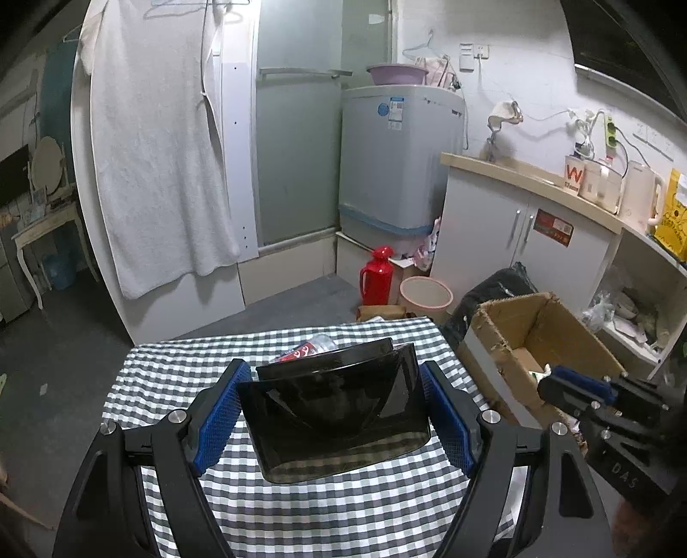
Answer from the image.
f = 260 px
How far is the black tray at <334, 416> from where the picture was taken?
9.1 centimetres
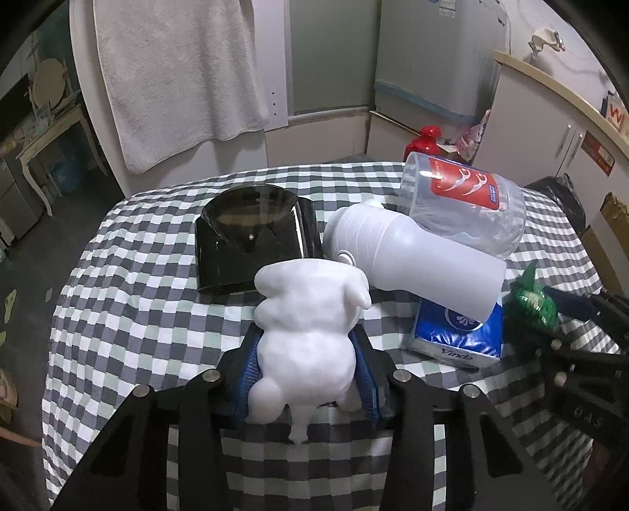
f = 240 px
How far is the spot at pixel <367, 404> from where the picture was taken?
7.4 centimetres
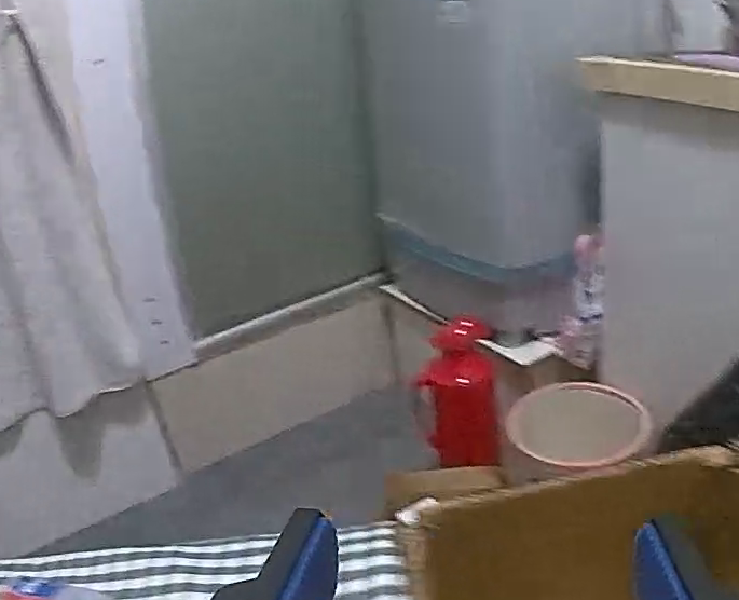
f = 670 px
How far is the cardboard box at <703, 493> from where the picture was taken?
38.6 centimetres
